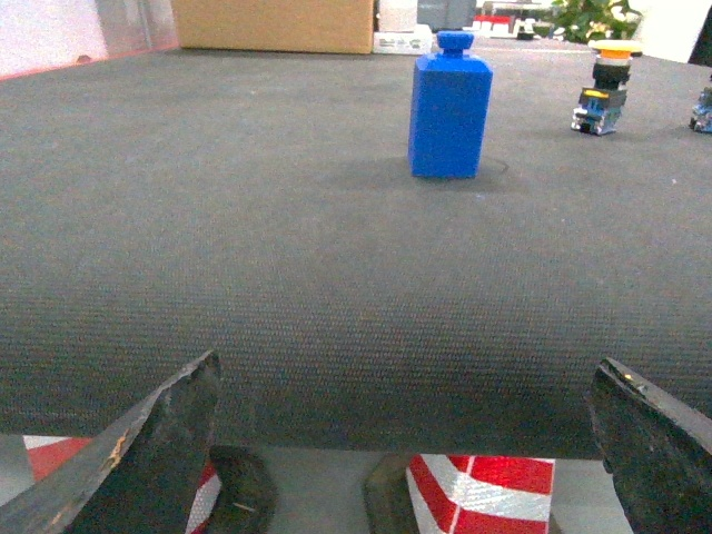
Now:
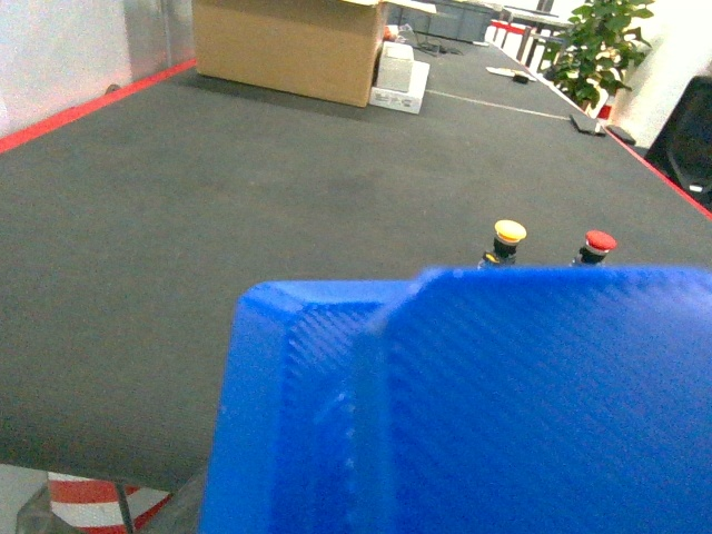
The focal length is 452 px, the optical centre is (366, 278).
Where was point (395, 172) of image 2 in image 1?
hidden
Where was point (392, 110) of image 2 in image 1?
[400, 54]
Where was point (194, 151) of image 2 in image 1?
[178, 82]
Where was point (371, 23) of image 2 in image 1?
out of view
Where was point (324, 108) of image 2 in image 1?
[324, 56]
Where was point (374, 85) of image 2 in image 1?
[376, 30]
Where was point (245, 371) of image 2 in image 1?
on the gripper
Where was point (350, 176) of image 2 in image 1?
[371, 84]
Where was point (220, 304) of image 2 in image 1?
[223, 167]
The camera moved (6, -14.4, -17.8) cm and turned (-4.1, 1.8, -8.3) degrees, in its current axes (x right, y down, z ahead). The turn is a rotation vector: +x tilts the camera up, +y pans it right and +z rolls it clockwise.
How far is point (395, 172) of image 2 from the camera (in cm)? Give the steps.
Match in image 1: hidden, so can't triangulate
Depth by eye: about 86.8 cm
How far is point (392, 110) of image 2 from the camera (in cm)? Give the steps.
Match in image 1: (400, 54)
Lens distortion: small
Corrected for the turn = (400, 54) rotated by (4.1, -1.8, 8.3) degrees = (422, 20)
Parallax in y = 20 - 110 = -90 px
Pixels from centre = 20 - 278 = -258 px
Depth = (focal length * move down - pixels from centre * move ahead) / parallax = (452 * (-14.4) - (-258) * (-17.8)) / (-90) = (-6508.8 - 4592.4) / (-90) = -11101.2 / (-90) = 123.3 cm
